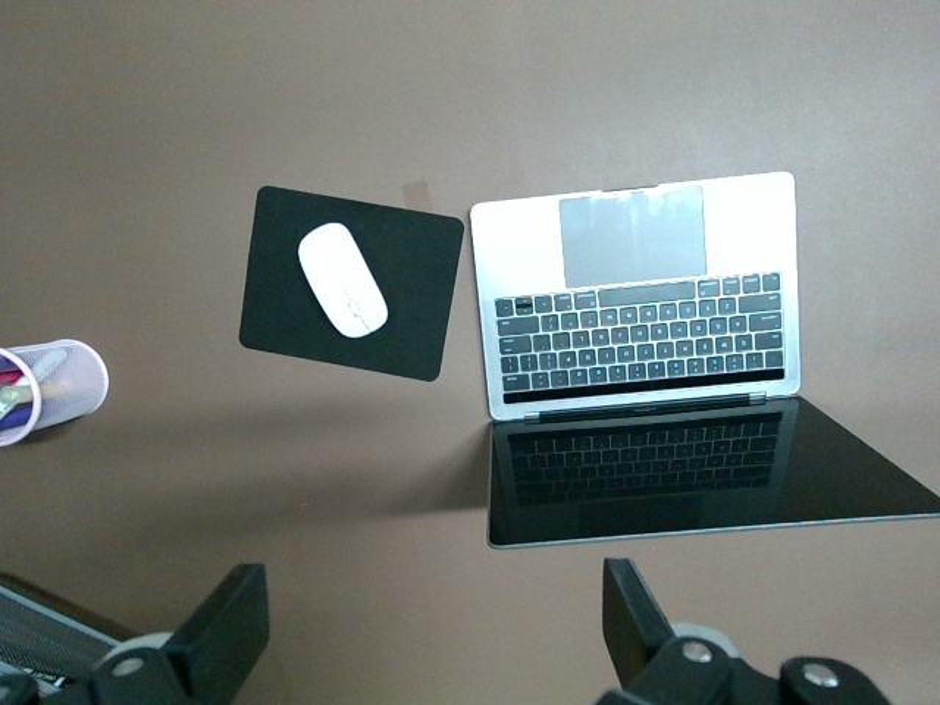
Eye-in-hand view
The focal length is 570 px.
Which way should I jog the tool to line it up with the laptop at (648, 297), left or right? Right.
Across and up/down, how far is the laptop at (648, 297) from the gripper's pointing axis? Right: 176 mm and up: 87 mm.
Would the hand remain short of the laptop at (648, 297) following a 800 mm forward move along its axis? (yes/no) No.
